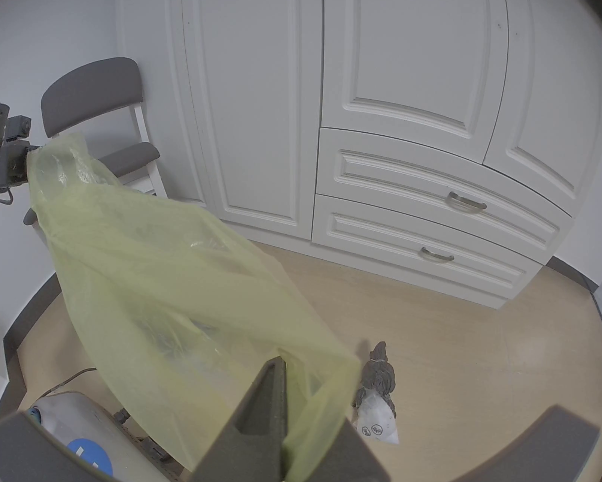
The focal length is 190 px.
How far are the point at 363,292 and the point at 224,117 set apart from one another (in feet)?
2.260

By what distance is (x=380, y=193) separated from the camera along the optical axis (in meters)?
0.489

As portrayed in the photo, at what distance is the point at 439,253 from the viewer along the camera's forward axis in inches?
20.50

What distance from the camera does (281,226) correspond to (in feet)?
2.241

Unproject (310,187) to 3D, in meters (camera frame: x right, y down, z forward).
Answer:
(0.028, -0.152, 0.554)

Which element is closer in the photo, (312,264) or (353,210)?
(353,210)

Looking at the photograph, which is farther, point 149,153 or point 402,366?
point 402,366

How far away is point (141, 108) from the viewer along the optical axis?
1.672 feet

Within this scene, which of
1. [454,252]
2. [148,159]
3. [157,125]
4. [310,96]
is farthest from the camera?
[157,125]

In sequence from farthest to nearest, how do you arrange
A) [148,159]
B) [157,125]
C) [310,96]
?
[157,125], [310,96], [148,159]

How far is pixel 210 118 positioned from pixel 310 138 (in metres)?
0.320

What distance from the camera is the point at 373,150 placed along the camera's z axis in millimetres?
432

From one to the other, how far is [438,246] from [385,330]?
0.289 m

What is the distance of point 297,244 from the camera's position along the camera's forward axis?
71.8cm

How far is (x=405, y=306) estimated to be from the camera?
57.5 centimetres

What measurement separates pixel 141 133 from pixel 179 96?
224mm

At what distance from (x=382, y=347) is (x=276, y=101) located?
0.634 m

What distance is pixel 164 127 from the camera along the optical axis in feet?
1.839

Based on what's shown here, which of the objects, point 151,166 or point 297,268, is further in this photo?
point 297,268

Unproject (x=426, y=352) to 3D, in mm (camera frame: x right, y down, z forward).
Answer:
(369, 308, 450)

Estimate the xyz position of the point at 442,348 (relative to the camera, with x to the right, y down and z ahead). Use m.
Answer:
(0.432, 0.306, 0.457)

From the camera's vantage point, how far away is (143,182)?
377mm

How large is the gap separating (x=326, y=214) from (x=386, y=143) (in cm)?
26.0
